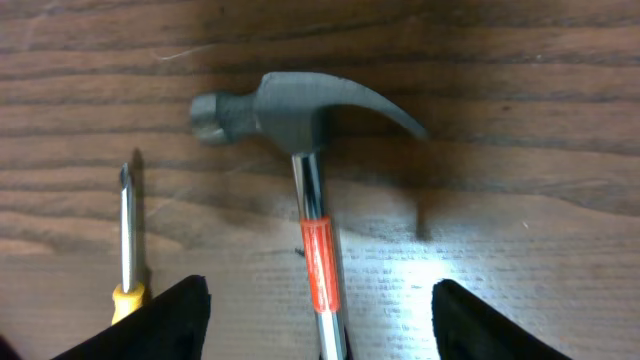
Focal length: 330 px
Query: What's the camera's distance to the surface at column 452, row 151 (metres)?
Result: 0.101 metres
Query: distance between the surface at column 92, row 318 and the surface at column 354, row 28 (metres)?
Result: 0.163 metres
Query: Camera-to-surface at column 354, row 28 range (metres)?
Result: 0.094 metres
